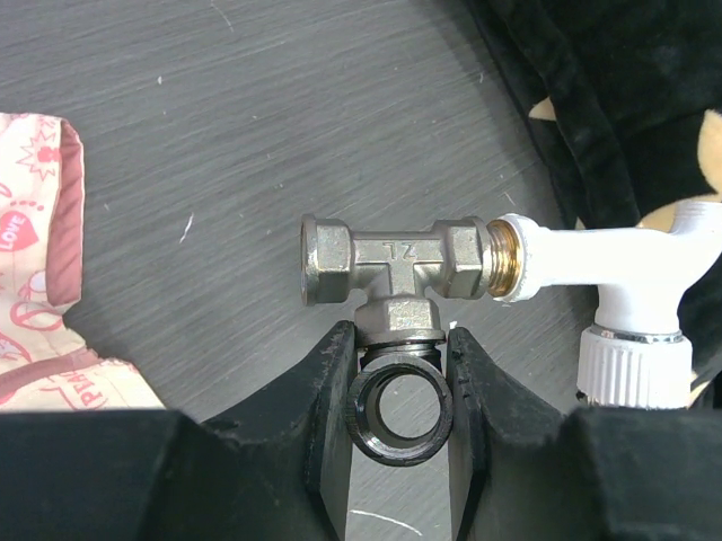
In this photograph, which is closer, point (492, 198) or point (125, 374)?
point (125, 374)

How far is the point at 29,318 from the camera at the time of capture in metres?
0.30

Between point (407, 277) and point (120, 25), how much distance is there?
0.39 m

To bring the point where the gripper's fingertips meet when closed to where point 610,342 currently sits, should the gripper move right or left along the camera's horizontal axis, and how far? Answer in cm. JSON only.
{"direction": "right", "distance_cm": 7.4}

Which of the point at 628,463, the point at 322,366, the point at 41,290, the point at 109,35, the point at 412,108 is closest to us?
the point at 628,463

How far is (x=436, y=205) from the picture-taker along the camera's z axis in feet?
1.53

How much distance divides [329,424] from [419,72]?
46.5cm

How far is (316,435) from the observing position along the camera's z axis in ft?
0.26

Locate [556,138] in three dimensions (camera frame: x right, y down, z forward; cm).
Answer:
(20.0, -13.5, 48.0)

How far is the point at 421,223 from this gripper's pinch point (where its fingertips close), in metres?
0.32

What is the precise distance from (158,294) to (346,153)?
0.20 metres

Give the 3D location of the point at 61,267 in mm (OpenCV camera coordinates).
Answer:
(-203, -2, 350)

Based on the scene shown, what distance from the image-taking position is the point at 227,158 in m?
0.41

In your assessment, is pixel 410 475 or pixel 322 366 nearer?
pixel 322 366

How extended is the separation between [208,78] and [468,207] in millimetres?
260

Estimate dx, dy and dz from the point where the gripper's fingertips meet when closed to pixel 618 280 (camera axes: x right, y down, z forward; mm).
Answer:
(74, -16, 6)

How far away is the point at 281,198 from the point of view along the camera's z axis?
417 millimetres

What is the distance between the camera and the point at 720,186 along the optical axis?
39.3 centimetres

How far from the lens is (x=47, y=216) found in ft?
1.09

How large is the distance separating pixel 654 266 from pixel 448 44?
1.412ft

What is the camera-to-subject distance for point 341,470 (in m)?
0.11

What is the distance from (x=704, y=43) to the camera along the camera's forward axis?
378 mm

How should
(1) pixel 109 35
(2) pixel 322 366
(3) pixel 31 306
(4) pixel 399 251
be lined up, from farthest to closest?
(1) pixel 109 35 > (3) pixel 31 306 > (4) pixel 399 251 > (2) pixel 322 366

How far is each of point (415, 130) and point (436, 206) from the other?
79mm

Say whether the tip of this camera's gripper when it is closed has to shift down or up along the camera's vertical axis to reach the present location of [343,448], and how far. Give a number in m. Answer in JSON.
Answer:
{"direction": "down", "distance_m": 0.023}

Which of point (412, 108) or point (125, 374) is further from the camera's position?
point (412, 108)

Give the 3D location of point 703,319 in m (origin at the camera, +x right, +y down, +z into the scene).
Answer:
(0.307, 0.044, 0.407)
